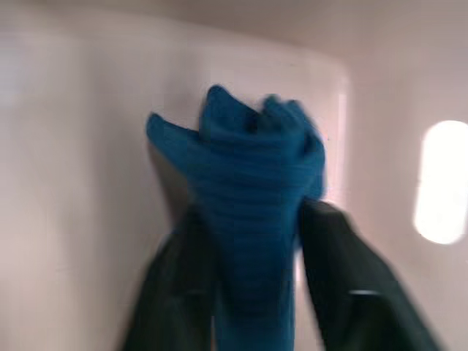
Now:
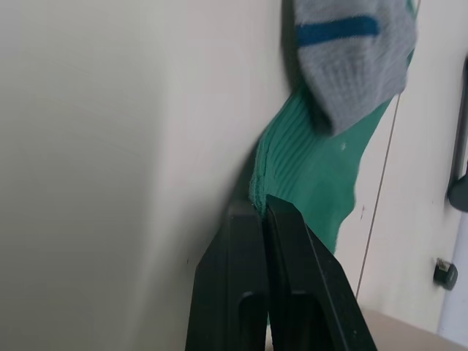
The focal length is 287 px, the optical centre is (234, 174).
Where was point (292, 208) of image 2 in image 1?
on the gripper
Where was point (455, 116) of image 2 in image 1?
out of view
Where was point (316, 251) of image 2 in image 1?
on the gripper
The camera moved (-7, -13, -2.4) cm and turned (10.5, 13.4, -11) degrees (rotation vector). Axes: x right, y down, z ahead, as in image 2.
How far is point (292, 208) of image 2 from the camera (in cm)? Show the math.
In image 1: it moves with the camera, so can't triangulate
Depth by eye ≈ 8.3 cm
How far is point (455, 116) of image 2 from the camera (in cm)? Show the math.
In image 1: out of view, so can't triangulate
Depth by eye ≈ 36.6 cm
